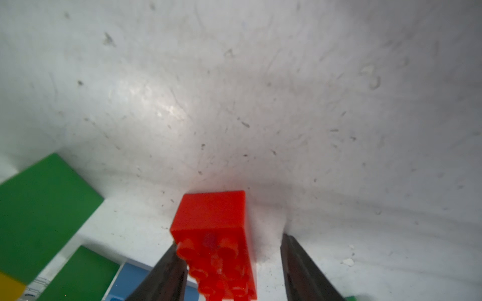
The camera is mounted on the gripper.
lateral delta fingertips to the red brick at (211, 234)
=> left by 0.4 in
how far up or down should you move the gripper, in its own frame, to line up on the red brick at (211, 234)?
=> up by 1.1 in
